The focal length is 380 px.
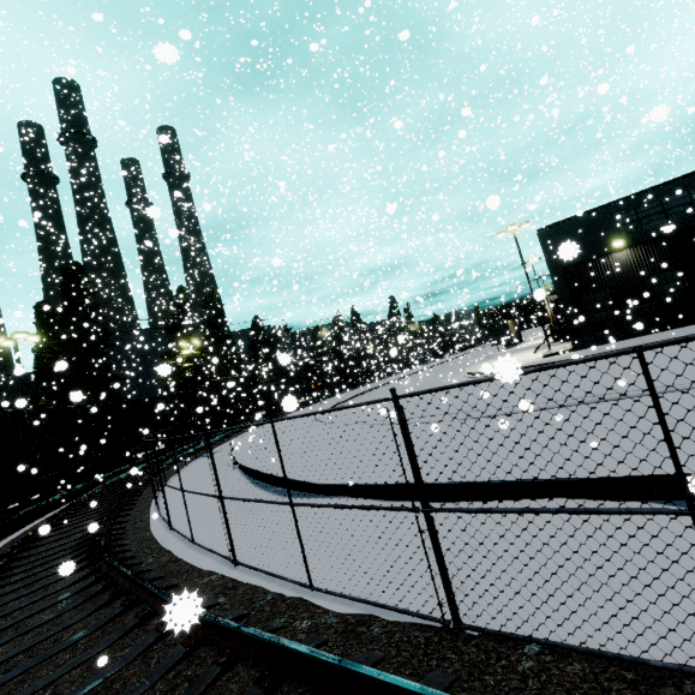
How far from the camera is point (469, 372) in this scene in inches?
1136

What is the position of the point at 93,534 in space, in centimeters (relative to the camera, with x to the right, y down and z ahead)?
(-626, 461, 989)

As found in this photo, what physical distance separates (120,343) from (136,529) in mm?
39548

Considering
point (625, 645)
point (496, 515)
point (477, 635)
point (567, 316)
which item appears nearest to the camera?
point (625, 645)

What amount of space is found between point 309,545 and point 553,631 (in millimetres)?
3973

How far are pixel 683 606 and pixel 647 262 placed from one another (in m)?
24.0

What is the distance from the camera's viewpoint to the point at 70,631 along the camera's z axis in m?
5.30

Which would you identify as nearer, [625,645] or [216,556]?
[625,645]

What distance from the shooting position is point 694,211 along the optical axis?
65.1 feet

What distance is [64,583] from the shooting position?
23.4 ft

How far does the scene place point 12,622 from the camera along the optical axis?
239 inches

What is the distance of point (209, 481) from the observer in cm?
1401

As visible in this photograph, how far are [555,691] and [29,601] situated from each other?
8.09m

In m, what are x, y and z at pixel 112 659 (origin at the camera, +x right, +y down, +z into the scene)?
(-2.52, 3.35, 4.35)

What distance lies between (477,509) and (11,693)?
5.25 m

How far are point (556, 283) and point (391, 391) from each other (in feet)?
77.6

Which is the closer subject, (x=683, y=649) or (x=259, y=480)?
(x=683, y=649)

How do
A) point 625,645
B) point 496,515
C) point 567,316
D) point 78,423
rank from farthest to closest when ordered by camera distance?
point 567,316
point 78,423
point 496,515
point 625,645

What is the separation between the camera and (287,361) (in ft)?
17.0

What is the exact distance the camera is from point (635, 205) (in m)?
21.0

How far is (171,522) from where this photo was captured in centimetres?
918

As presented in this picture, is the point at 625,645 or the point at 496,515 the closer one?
the point at 625,645

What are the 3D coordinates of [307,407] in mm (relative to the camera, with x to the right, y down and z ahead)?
(-3931, 6013, 39009)
